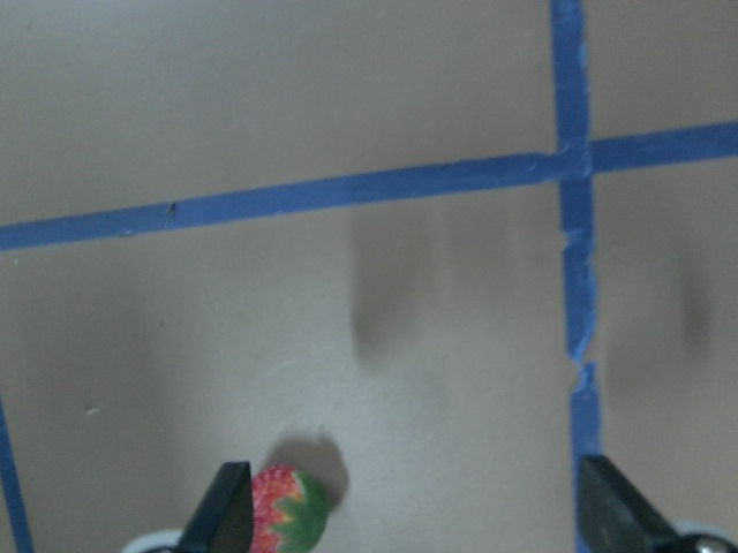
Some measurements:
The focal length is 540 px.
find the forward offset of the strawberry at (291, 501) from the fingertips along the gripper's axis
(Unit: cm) Approximately 1.7 centimetres
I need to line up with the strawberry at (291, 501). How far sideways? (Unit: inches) Left by 1.5 inches
